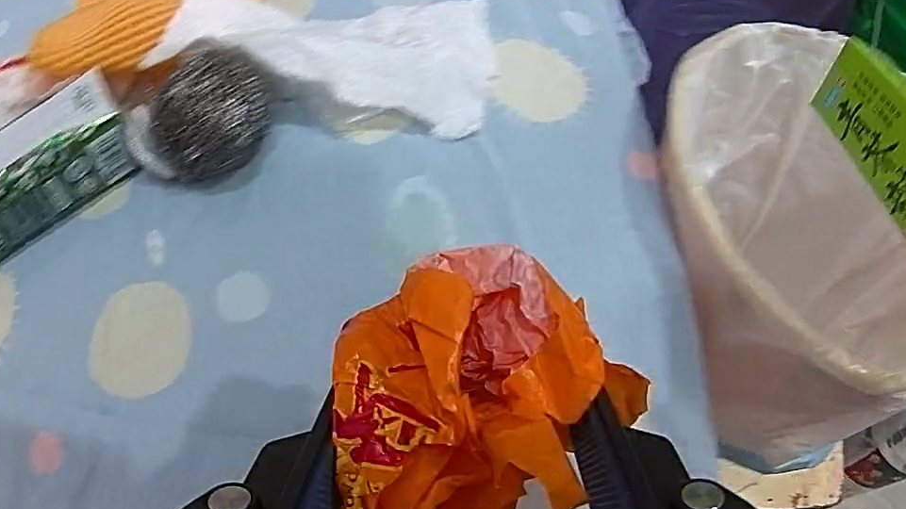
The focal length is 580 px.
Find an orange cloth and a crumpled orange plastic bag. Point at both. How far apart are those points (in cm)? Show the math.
Orange cloth: pixel (149, 22), depth ≈ 26.1 cm
Crumpled orange plastic bag: pixel (470, 427), depth ≈ 9.2 cm
Gap in the image plane ≈ 22.2 cm
Depth gap = 26.1 - 9.2 = 16.9 cm
Total distance = sqrt(gap in the image plane^2 + depth gap^2) = sqrt(22.2^2 + 16.9^2) = 27.9 cm
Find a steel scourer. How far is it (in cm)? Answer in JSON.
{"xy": [210, 121], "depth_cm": 23.4}
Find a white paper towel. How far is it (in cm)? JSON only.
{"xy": [387, 59], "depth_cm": 28.4}
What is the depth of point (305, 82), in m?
0.257
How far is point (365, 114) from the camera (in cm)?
27.6
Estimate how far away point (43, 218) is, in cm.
23.4
